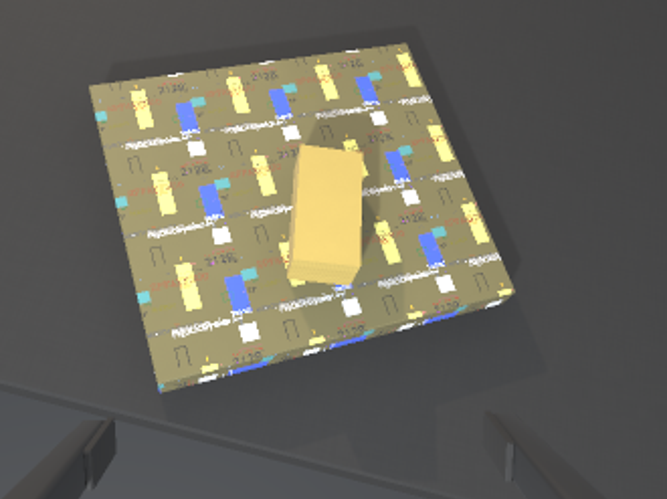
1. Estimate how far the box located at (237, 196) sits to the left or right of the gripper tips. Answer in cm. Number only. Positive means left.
3.9
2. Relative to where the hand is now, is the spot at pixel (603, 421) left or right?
right
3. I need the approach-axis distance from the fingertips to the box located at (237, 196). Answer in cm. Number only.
29.3
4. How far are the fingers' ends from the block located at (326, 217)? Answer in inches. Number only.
10.3
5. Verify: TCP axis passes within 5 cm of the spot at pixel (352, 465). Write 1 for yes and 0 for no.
0
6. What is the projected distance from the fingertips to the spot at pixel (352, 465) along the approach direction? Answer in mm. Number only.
231
